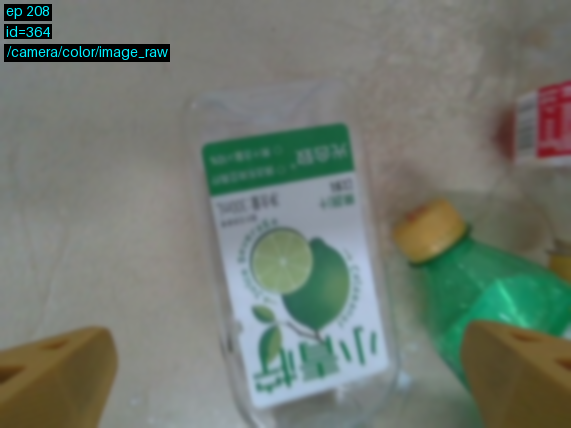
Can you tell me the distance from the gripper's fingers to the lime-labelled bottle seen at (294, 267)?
0.032 meters
